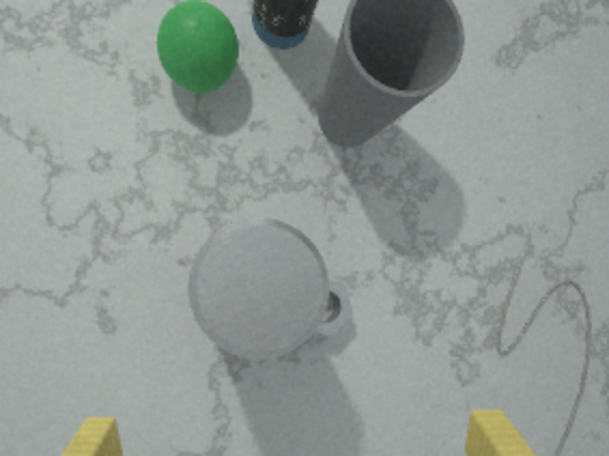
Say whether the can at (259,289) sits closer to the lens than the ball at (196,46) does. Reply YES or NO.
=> YES
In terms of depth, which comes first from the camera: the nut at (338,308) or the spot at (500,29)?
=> the nut at (338,308)
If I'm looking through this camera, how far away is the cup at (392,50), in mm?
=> approx. 300 millimeters
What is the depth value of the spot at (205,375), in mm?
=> approx. 290 millimeters
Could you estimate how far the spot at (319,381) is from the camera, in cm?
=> approx. 30.6 centimeters
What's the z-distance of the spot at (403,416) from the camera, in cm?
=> approx. 31.3 centimeters
